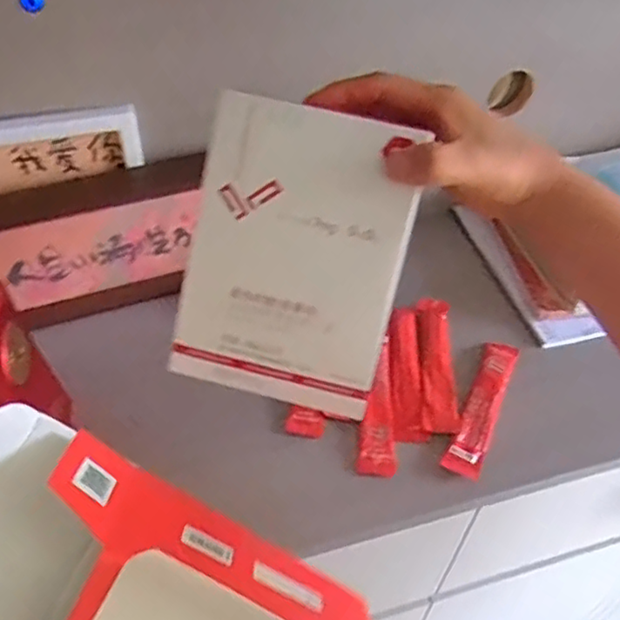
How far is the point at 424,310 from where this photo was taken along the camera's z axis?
23.53 inches

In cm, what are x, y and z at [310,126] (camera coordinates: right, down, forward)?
(0.0, -10.2, 34.5)

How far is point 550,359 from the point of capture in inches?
22.91

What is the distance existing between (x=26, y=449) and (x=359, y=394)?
7.24 inches

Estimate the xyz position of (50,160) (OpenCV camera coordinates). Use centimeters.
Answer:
(-21.9, -12.6, 52.4)

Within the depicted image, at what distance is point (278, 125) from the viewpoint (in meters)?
0.35

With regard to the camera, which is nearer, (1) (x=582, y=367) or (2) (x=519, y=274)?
(1) (x=582, y=367)

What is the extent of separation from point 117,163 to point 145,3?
0.13 meters

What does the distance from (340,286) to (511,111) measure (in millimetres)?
414

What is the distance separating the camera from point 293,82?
1.625 ft

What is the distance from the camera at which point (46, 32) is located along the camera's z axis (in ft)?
1.67

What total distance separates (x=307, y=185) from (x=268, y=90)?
0.20 m

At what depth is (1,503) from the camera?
1.013 ft

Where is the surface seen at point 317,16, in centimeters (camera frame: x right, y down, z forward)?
(0.5, -20.9, 44.4)

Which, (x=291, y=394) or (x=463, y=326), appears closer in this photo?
(x=291, y=394)

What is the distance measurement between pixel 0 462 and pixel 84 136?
30.5 centimetres

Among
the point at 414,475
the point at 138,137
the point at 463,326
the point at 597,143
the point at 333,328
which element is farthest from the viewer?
the point at 597,143

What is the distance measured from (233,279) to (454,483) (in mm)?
245

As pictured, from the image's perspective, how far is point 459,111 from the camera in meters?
0.35

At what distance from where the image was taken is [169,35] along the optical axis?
1.609 ft

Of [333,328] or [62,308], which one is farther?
[62,308]

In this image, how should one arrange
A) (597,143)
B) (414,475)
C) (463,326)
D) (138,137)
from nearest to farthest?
(414,475) < (138,137) < (463,326) < (597,143)

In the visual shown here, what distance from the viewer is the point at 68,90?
0.54 m
